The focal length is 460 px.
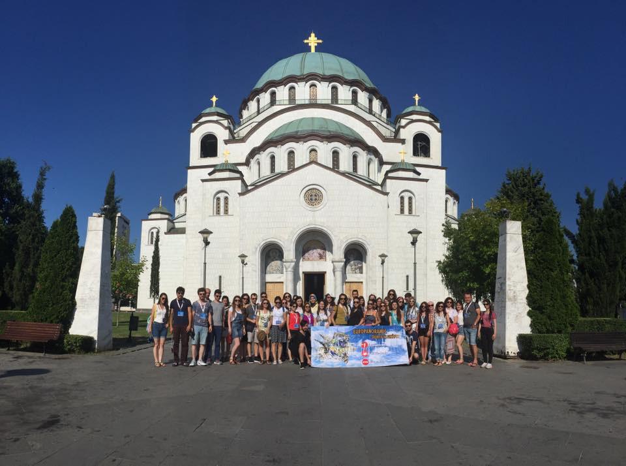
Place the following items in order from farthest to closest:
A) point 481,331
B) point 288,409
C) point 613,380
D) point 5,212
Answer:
point 5,212, point 481,331, point 613,380, point 288,409

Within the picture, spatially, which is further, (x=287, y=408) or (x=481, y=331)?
(x=481, y=331)

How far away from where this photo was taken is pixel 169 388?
814cm

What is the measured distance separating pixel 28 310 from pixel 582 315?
60.8ft

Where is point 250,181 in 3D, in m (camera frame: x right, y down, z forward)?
(-4.75, -3.87, 34.75)

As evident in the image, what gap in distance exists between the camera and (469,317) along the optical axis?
11516 mm

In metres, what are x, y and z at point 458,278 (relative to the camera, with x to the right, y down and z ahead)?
(8.33, 2.60, 26.41)

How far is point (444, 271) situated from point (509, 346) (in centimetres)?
1697

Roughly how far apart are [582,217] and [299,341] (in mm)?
12814

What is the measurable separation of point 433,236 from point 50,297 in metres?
23.5

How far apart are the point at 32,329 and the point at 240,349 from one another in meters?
5.58

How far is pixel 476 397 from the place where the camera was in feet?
24.6

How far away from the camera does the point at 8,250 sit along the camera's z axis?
20.3 meters

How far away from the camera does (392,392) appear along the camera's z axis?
26.0ft

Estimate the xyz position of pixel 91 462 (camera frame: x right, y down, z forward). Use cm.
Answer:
(-218, 225, 452)

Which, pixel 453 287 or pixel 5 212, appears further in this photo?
pixel 453 287

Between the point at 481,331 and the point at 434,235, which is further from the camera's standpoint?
the point at 434,235

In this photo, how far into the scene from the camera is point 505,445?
5125 millimetres

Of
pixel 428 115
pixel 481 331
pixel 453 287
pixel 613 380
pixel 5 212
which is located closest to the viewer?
pixel 613 380

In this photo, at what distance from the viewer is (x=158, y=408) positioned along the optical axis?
6590 millimetres

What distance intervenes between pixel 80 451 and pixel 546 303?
11.5 metres

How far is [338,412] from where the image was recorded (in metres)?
6.47

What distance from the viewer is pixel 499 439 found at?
532 centimetres
